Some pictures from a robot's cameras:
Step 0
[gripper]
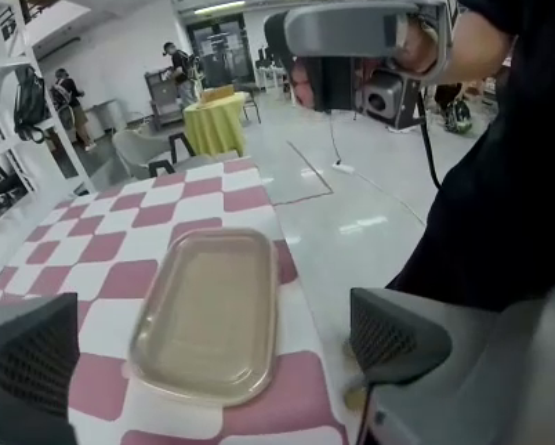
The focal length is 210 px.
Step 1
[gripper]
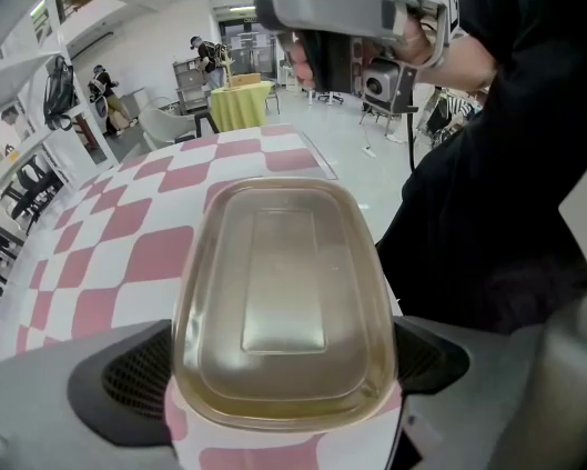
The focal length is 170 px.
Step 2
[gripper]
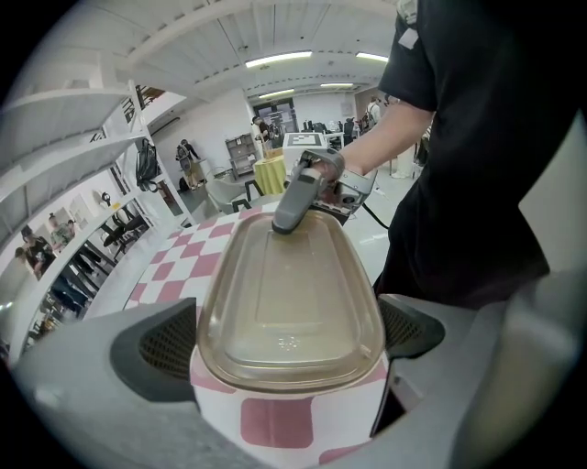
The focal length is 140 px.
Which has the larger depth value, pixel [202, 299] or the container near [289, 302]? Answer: pixel [202, 299]
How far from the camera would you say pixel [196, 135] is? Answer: 3.47 metres
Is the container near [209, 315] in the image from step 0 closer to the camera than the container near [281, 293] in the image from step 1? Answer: no
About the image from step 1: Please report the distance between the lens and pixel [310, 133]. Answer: 2.03 metres
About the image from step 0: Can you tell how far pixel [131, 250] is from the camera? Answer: 0.28 metres
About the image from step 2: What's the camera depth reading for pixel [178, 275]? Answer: 0.29 metres
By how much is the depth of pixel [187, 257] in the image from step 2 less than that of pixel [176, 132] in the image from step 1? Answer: 0.58 metres
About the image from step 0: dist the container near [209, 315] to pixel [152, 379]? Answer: 0.08 metres
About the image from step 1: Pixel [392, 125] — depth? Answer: 2.19 metres
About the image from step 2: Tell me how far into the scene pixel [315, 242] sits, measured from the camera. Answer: 0.14 metres
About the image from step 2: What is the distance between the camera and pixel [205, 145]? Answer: 3.74 metres
